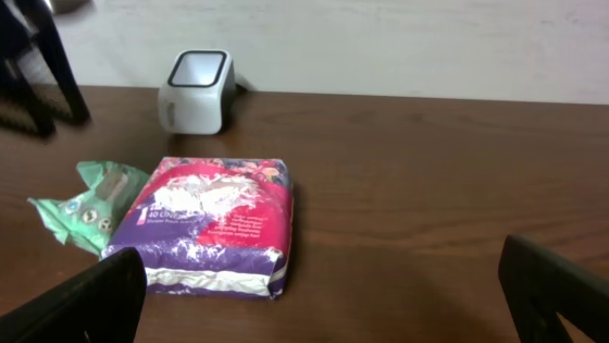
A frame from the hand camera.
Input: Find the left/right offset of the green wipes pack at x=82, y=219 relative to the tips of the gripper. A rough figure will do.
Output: left by 19 centimetres
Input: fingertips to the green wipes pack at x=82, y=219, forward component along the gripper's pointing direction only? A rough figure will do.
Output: approx. 16 centimetres
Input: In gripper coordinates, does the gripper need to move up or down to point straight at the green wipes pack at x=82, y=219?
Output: down
